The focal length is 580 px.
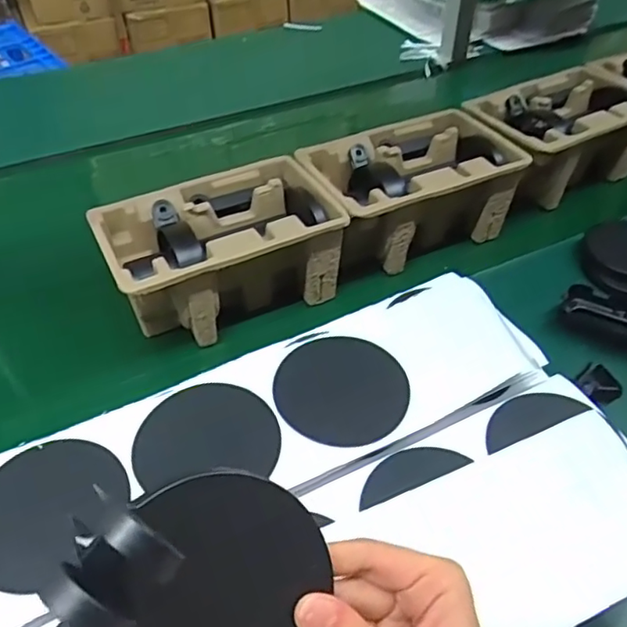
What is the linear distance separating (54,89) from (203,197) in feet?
2.62

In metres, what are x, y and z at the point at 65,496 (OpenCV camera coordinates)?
(-0.153, 0.113, 0.360)

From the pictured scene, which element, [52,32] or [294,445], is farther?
[52,32]

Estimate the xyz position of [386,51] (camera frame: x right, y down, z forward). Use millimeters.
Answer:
(144, -516, 1146)

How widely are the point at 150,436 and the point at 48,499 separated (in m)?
0.07

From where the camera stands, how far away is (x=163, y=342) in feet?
1.96

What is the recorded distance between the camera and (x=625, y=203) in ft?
2.73

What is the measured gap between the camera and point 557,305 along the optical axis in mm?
579

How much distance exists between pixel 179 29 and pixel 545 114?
144.1 centimetres

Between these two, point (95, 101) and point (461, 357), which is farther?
point (95, 101)

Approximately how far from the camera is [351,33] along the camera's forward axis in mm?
1213

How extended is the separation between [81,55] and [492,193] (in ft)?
5.07

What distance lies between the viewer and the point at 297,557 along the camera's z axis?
25.2 cm

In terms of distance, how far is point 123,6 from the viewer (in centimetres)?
169.7

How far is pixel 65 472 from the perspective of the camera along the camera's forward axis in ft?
1.21

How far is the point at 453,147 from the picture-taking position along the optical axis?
691 mm

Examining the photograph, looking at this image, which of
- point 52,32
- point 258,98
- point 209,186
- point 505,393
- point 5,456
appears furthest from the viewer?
point 52,32

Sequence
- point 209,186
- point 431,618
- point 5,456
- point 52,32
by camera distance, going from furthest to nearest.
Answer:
point 52,32, point 209,186, point 5,456, point 431,618

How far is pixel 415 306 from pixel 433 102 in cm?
79.8

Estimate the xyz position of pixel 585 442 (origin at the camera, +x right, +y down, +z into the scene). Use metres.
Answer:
(0.196, 0.093, 0.420)

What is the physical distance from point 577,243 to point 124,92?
985mm

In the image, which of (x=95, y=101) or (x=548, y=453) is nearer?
(x=548, y=453)

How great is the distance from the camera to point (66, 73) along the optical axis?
1.20 meters
